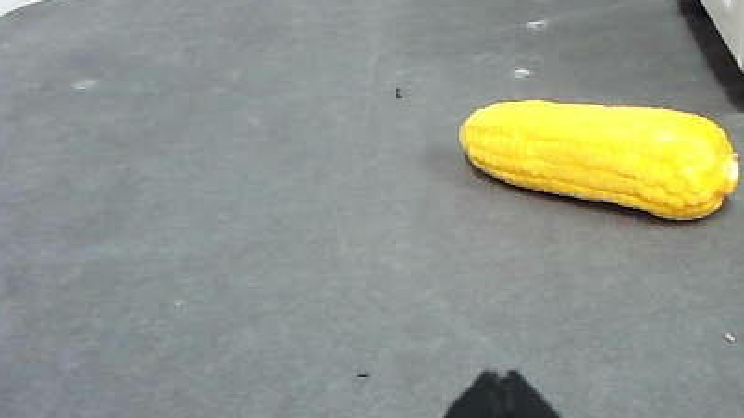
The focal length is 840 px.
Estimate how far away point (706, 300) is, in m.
0.320
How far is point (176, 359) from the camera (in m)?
0.317
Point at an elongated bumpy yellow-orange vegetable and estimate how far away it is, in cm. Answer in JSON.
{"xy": [667, 163], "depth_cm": 34.3}
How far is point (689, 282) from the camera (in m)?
0.330
